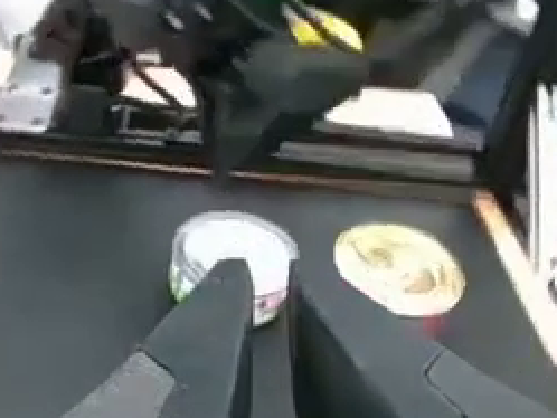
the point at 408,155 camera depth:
68 cm
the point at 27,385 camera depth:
41 cm
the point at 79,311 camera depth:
46 cm
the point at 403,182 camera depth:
65 cm
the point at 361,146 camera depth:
67 cm
